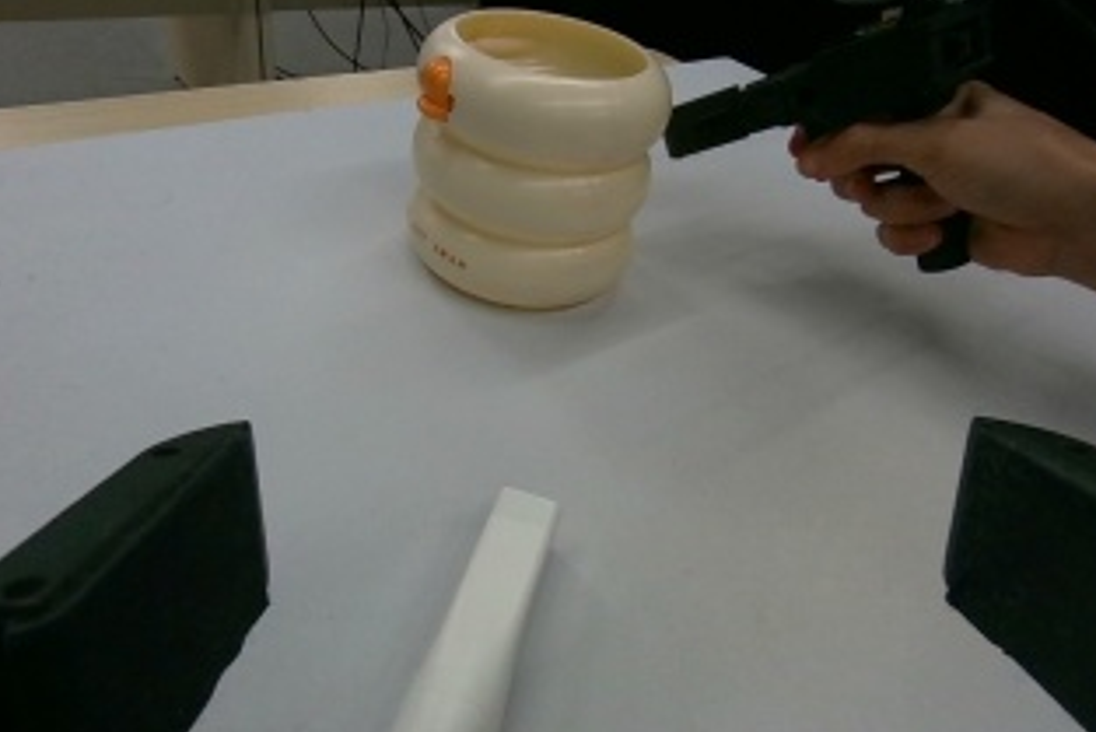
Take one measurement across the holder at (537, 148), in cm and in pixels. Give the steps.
Actual size ≈ 9.6 cm
Edge pixels: (420, 128), (645, 193)
Size in the image = sqrt((645 - 420)^2 + (193 - 128)^2) = 234 px
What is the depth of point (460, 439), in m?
0.275
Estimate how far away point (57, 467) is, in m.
0.239
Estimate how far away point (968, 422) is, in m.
0.330
